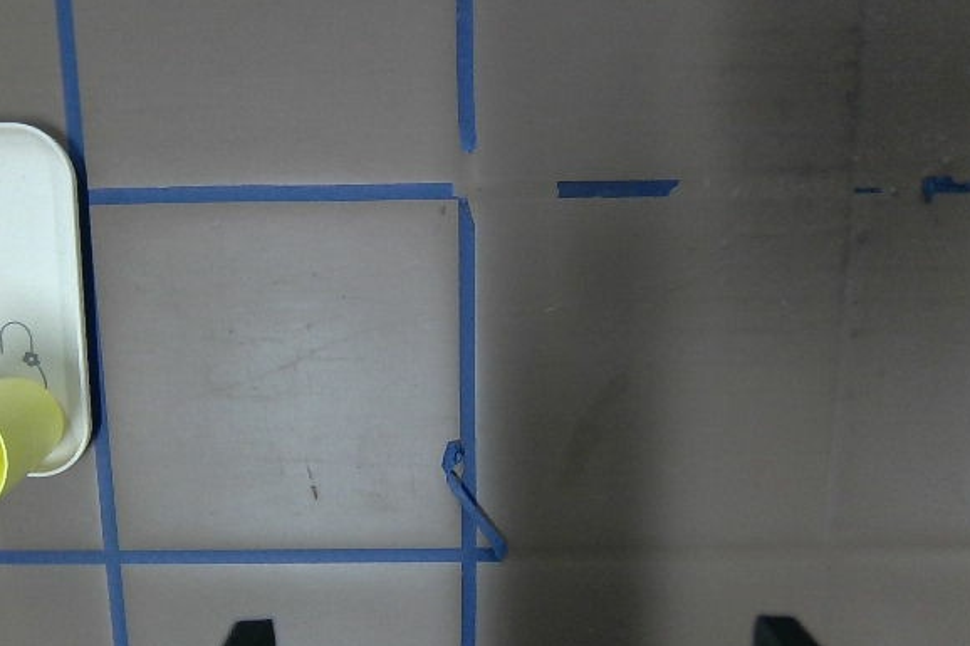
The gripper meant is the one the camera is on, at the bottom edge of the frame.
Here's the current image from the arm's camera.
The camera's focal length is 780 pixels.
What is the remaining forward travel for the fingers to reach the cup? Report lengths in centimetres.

27.4cm

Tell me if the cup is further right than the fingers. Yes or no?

no

